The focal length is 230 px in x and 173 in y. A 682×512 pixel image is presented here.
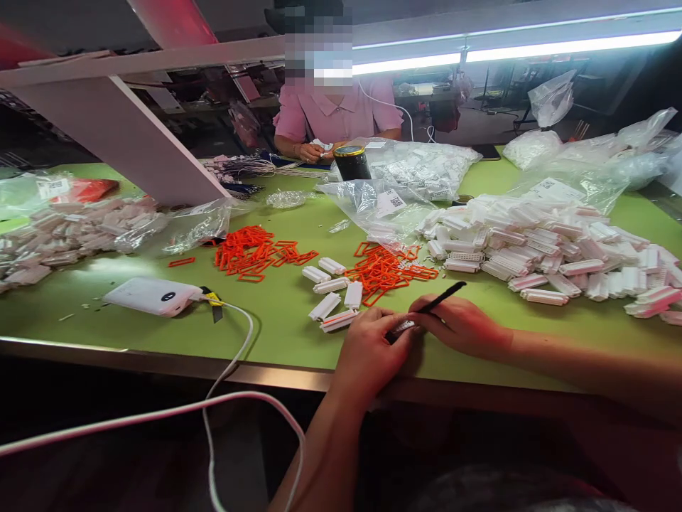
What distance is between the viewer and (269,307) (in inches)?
16.22

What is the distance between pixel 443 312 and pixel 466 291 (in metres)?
0.123

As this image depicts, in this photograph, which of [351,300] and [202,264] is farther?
[202,264]

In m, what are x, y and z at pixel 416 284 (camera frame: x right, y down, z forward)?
(0.124, 0.063, 0.360)

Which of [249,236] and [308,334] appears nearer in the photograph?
[308,334]

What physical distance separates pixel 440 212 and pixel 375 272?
0.210m

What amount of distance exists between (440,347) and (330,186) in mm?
383

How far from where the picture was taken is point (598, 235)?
29.4cm

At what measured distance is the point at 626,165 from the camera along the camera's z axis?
0.362m

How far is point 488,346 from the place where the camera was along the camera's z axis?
21.9 centimetres

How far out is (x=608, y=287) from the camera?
9.55 inches

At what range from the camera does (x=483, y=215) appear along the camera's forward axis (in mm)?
351

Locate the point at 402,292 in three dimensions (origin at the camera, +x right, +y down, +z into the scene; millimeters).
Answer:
(99, 77, 359)

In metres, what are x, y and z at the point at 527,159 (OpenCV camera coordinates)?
(0.502, -0.353, 0.525)

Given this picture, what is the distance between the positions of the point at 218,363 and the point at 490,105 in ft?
17.887

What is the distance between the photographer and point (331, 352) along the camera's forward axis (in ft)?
1.061

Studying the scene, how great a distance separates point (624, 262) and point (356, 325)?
0.417 meters

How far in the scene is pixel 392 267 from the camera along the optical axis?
0.393 m

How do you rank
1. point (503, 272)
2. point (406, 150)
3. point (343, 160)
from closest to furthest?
point (503, 272) → point (343, 160) → point (406, 150)

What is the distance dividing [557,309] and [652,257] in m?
0.178

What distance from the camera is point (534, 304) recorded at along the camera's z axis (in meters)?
0.275

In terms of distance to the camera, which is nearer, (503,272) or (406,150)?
(503,272)

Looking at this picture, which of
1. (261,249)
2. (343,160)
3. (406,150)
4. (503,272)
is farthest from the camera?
(406,150)
